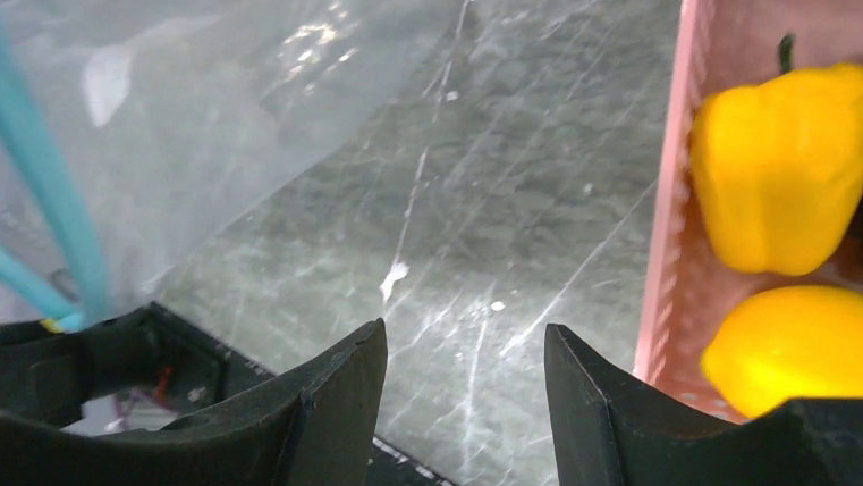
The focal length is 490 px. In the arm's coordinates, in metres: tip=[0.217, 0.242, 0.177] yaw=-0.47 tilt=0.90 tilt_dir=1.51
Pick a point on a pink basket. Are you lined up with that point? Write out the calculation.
Pink basket: pixel (852, 28)
Where the gripper would land if lowered vertically: (599, 285)
Offset right in the image ≈ 0.120 m
Offset up in the image ≈ 0.130 m
Image right, in the arm's axes = (cos(yaw), sin(yaw)) = (cos(-0.47), sin(-0.47)) = (0.892, -0.453)
Image up, in the arm's axes = (-sin(yaw), cos(yaw)) = (0.453, 0.892)
Move = offset right × image right + offset up × image up = 0.120 × (0.892, -0.453) + 0.130 × (0.453, 0.892) = (0.166, 0.062) m
Target = tip + move = (0.217, 0.242) + (0.166, 0.062) = (0.383, 0.304) m
Length of the move = √(0.166² + 0.062²) = 0.177 m
Lined up (within 0.02 m)? 0.177 ≥ 0.02, so no
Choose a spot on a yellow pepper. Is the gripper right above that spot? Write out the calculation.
Yellow pepper: pixel (785, 135)
Where the gripper would land if lowered vertically: (599, 285)
Offset right in the image ≈ 0.089 m
Offset up in the image ≈ 0.069 m
Image right, in the arm's axes = (cos(yaw), sin(yaw)) = (cos(-0.47), sin(-0.47)) = (0.892, -0.453)
Image up, in the arm's axes = (-sin(yaw), cos(yaw)) = (0.453, 0.892)
Move = offset right × image right + offset up × image up = 0.089 × (0.892, -0.453) + 0.069 × (0.453, 0.892) = (0.111, 0.021) m
Target = tip + move = (0.217, 0.242) + (0.111, 0.021) = (0.328, 0.263) m
Length of the move = √(0.111² + 0.021²) = 0.113 m
Lined up (within 0.02 m)? 0.113 ≥ 0.02, so no
